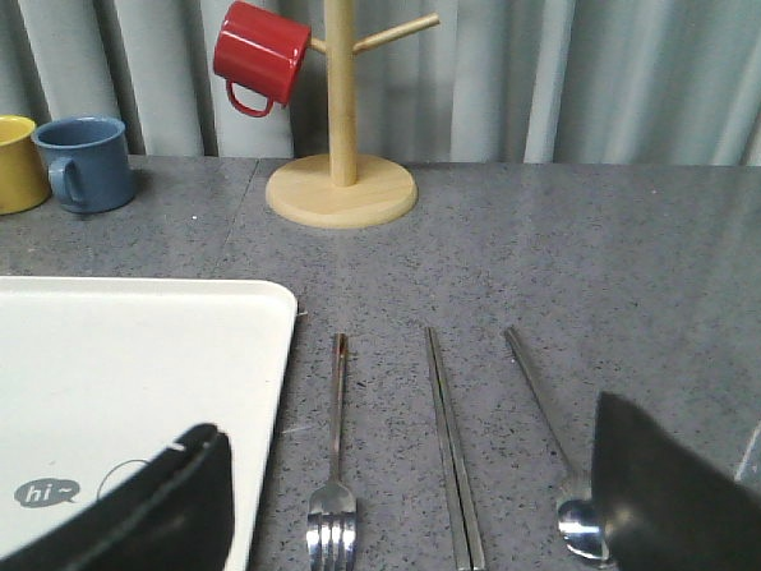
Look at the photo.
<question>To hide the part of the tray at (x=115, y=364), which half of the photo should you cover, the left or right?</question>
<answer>left</answer>
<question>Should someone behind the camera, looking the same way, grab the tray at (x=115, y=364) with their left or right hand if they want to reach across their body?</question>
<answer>right</answer>
